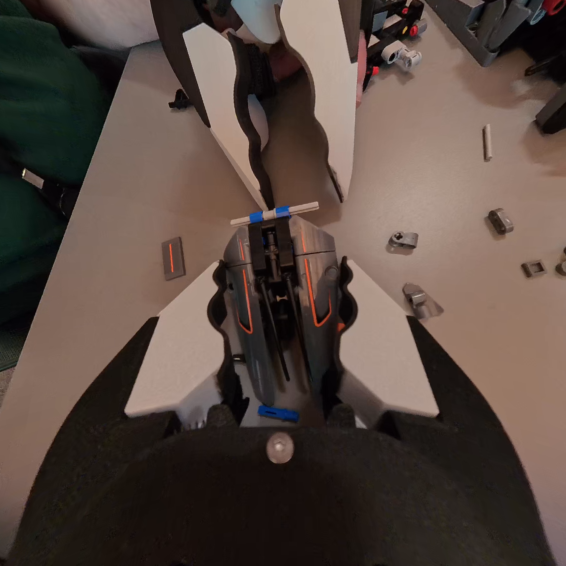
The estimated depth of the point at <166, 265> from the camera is 18 centimeters.
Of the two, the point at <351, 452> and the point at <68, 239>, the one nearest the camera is the point at <351, 452>.
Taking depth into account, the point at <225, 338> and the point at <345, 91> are 13 centimeters apart.
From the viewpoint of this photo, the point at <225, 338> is 8 centimeters away.
